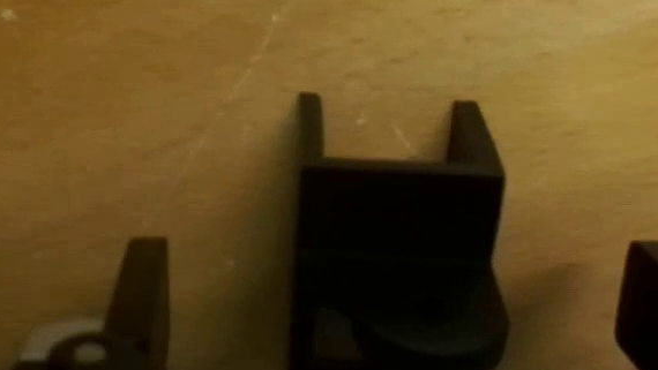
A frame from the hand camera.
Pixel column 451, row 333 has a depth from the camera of 13.9 centimetres.
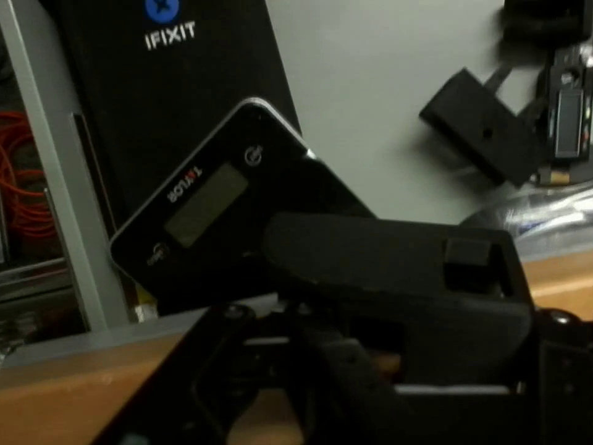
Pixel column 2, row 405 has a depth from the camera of 20.1 centimetres.
